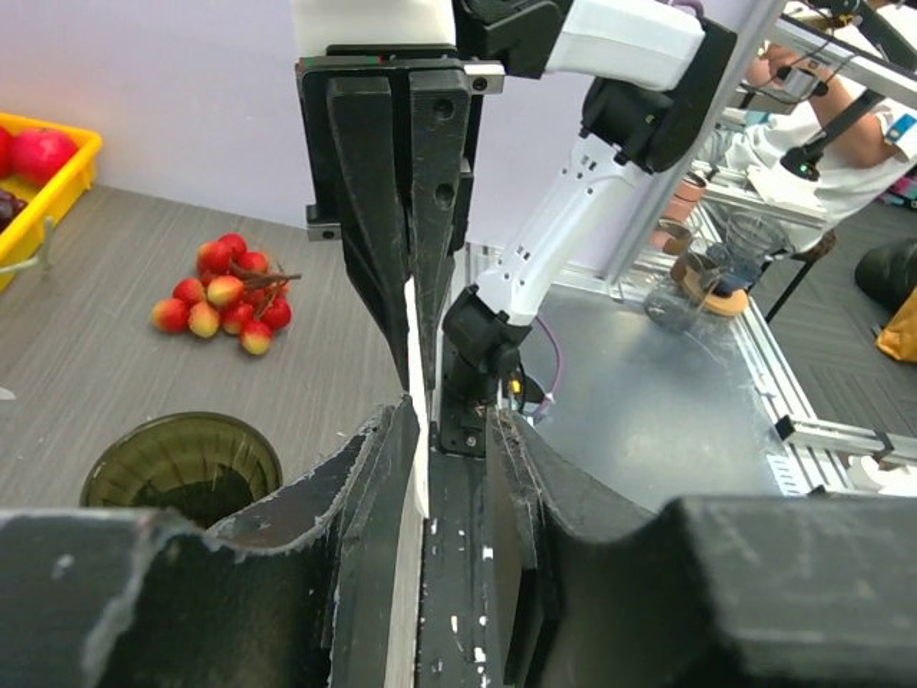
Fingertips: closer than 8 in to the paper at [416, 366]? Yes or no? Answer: yes
